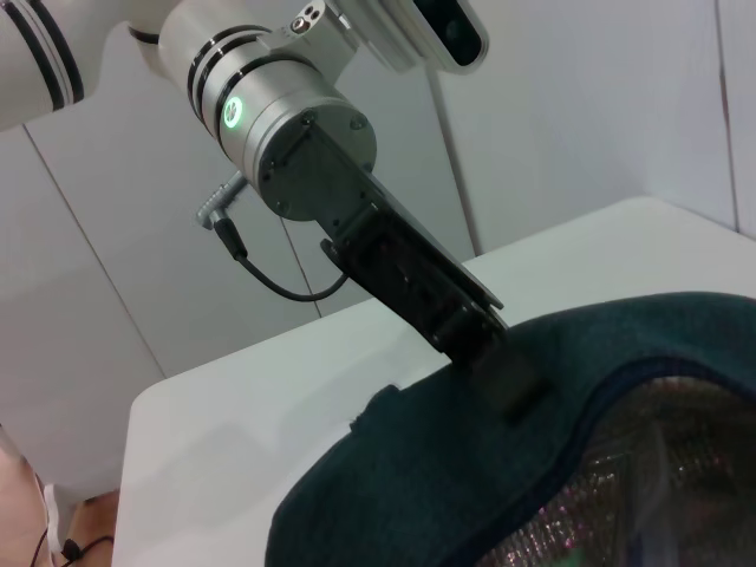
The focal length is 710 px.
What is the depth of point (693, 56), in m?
0.552
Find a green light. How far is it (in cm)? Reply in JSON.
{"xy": [232, 112], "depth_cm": 32.9}
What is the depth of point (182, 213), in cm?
130.7
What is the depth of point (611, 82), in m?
0.676
